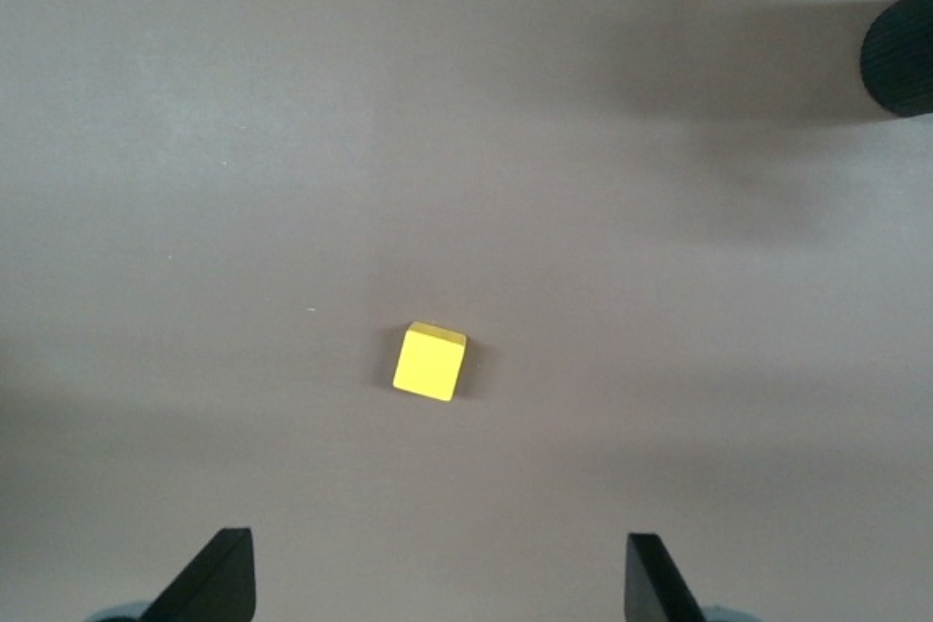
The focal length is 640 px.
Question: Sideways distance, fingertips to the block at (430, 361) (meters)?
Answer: Roughly 0.032 m to the left for the block at (430, 361).

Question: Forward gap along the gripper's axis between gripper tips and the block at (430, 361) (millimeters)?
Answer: That'd be 354 mm.

